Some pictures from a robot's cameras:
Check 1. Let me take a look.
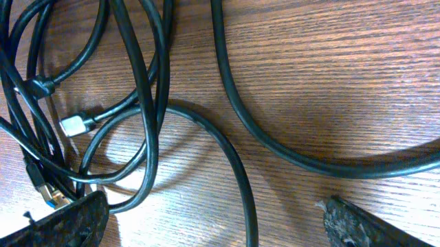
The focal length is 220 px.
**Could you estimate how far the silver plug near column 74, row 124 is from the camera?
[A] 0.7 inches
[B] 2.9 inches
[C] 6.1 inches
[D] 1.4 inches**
C

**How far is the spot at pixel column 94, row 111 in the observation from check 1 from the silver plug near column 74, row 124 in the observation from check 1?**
0.6 inches

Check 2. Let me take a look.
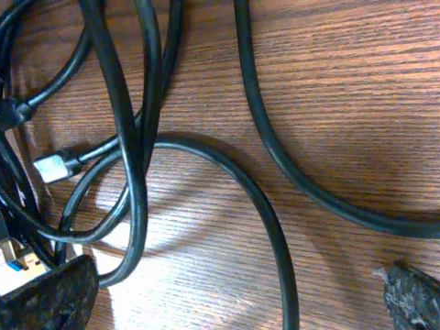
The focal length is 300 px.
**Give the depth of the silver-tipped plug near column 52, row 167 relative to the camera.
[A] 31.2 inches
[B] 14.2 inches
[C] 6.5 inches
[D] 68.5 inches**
C

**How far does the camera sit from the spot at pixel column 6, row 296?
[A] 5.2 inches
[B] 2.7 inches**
B

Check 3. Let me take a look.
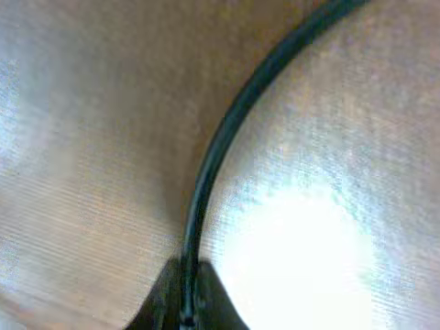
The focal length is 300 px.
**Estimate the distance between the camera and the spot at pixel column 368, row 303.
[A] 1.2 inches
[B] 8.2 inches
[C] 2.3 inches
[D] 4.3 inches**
D

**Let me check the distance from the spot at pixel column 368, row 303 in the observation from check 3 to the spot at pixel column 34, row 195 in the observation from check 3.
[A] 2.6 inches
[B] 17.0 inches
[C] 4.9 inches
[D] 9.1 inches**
C

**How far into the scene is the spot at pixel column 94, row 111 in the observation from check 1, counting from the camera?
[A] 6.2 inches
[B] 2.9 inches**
A

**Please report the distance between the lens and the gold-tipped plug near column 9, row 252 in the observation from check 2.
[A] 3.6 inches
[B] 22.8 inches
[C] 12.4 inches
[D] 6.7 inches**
D

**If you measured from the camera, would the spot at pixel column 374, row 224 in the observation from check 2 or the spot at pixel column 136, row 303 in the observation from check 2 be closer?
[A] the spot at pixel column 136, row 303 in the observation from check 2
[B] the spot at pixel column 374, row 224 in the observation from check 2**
B

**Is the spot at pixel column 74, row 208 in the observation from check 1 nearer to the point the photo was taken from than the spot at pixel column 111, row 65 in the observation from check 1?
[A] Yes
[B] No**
A

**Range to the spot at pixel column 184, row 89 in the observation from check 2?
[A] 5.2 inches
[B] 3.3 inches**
A

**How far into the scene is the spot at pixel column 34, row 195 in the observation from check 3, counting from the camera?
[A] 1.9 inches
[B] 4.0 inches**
B

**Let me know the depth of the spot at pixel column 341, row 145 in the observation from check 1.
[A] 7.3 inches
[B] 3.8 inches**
B

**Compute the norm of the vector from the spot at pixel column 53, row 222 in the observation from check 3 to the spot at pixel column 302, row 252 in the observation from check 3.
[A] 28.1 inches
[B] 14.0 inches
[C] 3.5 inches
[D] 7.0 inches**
C

